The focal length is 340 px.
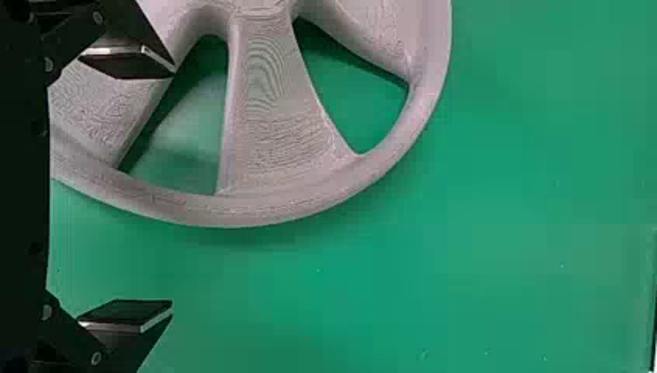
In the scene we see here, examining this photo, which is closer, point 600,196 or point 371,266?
point 371,266

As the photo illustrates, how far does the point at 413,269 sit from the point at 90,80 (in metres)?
0.236

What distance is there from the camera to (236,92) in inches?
7.83

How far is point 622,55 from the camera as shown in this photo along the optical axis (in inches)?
15.05

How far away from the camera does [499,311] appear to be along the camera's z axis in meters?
0.276

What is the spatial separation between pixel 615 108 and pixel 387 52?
303 millimetres

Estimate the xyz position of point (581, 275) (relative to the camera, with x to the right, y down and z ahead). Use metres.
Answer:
(0.245, 0.087, 0.318)

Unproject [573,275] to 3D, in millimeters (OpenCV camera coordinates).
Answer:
(235, 86, 315)

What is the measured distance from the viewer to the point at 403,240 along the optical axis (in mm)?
248

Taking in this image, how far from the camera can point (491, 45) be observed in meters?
0.308

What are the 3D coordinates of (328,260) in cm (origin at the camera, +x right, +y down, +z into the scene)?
(0.0, 4.9, 22.4)

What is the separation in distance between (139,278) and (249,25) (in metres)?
0.156

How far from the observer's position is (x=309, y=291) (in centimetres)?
21.7

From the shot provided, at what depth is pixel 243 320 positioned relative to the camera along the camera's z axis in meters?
0.201

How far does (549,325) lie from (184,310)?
304 mm

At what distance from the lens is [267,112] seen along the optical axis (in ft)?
0.678

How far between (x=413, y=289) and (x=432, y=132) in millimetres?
123

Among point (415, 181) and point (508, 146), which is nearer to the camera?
point (415, 181)

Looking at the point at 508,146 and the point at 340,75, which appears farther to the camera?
the point at 508,146

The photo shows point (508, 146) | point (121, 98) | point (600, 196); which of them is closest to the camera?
point (121, 98)

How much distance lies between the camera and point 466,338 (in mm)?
260

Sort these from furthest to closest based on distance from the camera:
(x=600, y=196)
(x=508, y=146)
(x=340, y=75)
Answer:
(x=600, y=196), (x=508, y=146), (x=340, y=75)

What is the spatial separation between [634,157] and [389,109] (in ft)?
1.048
